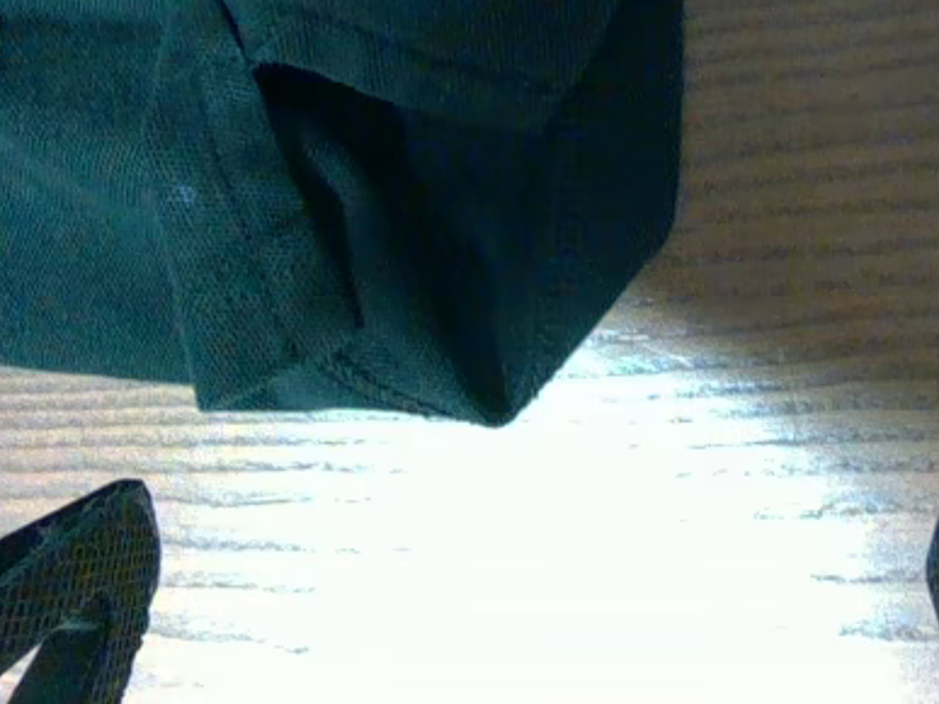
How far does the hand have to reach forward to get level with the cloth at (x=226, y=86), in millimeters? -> 53 mm
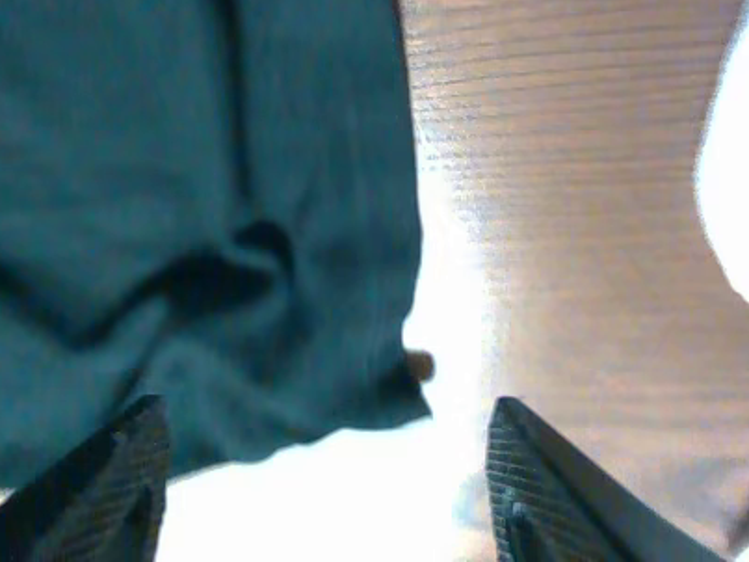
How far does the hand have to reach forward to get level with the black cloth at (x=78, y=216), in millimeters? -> 124 mm
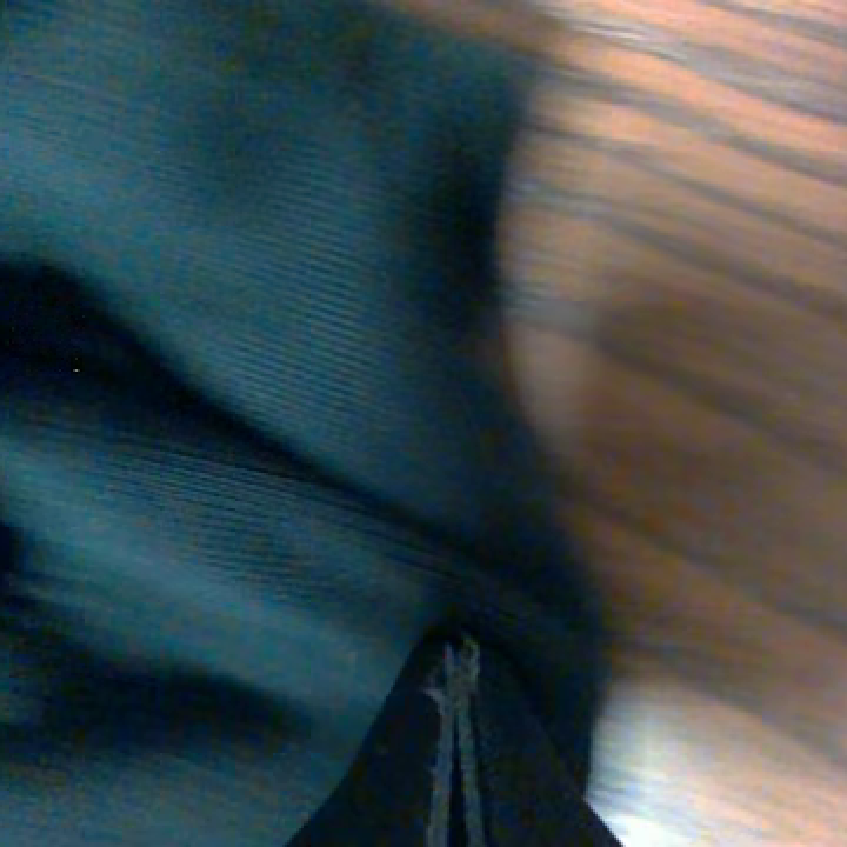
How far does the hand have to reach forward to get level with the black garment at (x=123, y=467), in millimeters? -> 23 mm
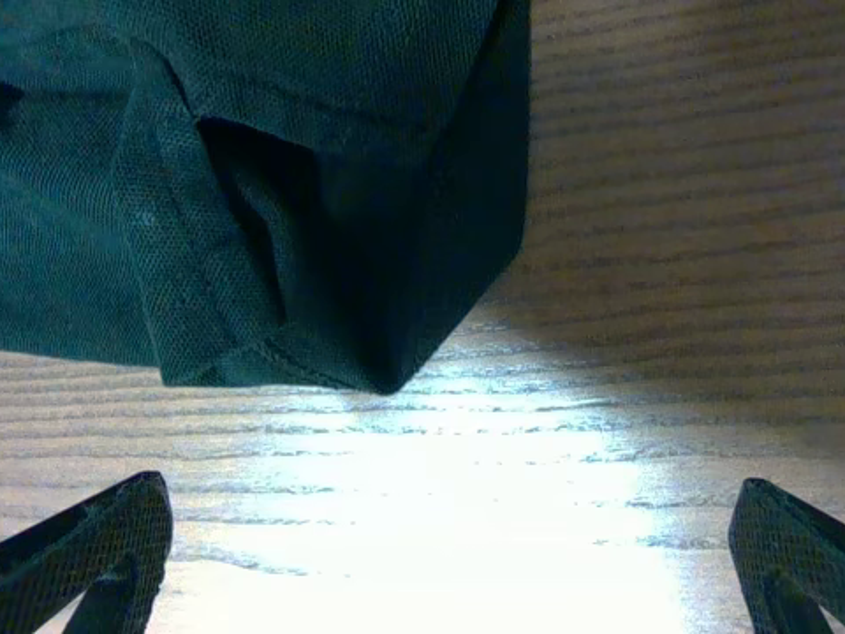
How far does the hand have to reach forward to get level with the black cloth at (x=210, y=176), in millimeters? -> 39 mm
